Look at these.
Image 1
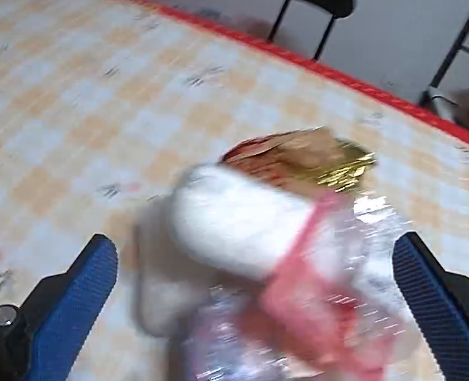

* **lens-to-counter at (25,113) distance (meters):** 0.42
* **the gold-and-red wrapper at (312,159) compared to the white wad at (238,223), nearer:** white wad
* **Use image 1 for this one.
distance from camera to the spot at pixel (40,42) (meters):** 0.51
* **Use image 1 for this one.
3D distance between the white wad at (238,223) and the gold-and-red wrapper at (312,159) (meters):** 0.15
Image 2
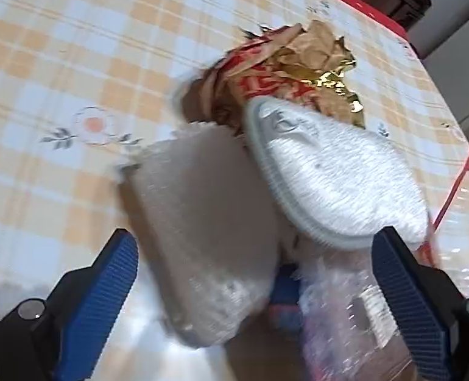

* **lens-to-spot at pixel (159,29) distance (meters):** 0.31
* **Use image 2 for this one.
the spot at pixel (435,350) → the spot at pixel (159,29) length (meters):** 0.32
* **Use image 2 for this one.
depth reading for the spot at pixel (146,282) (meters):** 0.22
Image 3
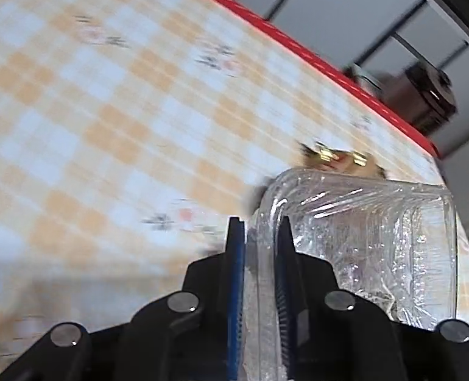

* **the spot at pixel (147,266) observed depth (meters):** 0.28
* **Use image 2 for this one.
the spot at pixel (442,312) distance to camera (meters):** 0.07
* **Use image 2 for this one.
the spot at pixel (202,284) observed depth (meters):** 0.20
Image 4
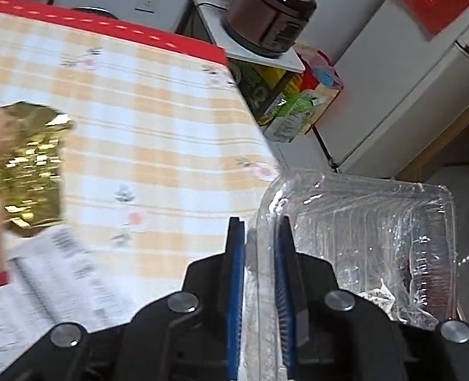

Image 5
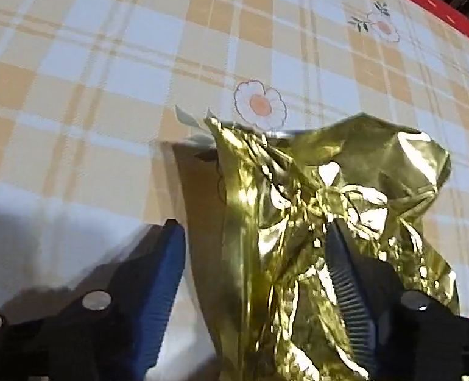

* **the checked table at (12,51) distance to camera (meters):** 0.13
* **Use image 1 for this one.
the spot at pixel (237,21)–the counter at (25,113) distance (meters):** 1.17
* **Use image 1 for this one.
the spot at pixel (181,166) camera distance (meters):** 0.42
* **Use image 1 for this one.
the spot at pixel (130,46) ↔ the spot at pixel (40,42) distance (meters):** 0.15
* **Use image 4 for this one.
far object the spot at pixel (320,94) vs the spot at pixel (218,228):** spot at pixel (320,94)
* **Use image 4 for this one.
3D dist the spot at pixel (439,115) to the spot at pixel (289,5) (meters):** 0.95
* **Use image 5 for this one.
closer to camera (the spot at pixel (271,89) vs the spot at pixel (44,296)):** spot at pixel (44,296)
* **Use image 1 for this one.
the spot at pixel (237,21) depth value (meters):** 1.40
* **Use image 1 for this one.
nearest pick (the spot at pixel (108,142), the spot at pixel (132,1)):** spot at pixel (108,142)
